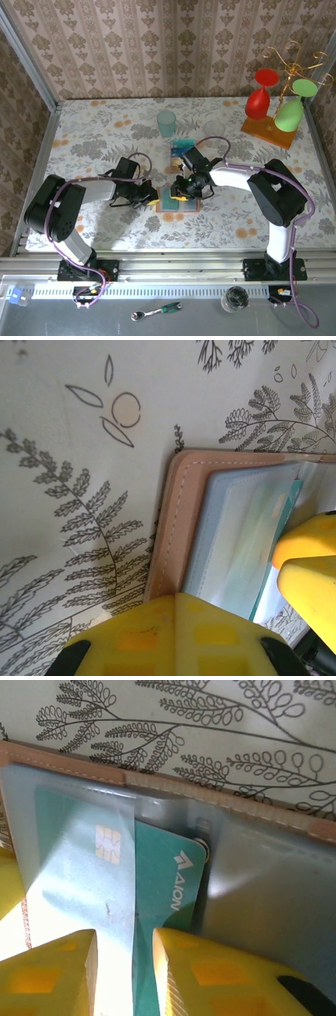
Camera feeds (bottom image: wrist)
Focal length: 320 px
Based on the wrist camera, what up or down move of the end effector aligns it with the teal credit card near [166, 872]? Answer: Up: 2.5 centimeters.
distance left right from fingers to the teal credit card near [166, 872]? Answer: Right: 1.0 centimeters.
